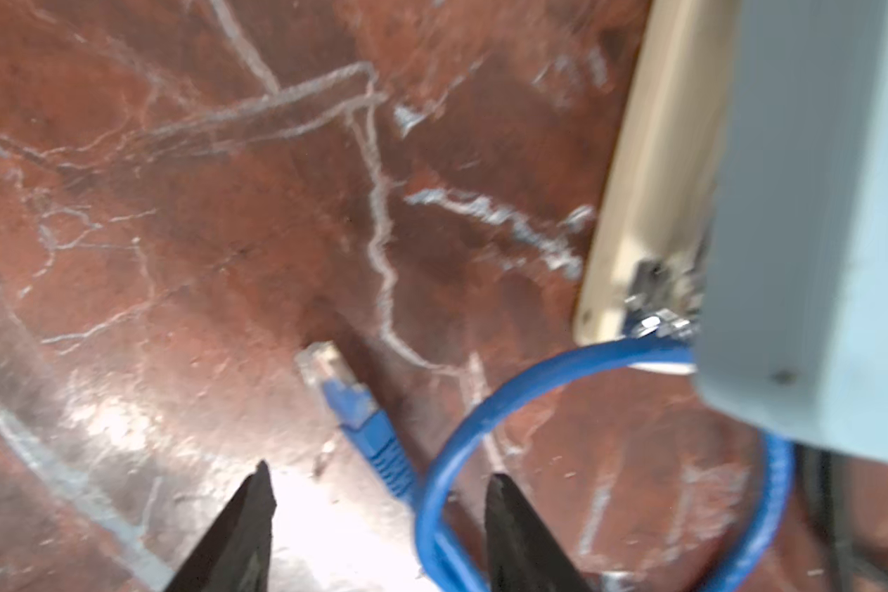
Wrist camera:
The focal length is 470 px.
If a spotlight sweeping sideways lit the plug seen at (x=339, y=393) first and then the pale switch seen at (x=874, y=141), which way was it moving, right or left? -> Right.
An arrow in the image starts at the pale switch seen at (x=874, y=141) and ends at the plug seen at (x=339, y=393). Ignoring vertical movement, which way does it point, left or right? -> Left.
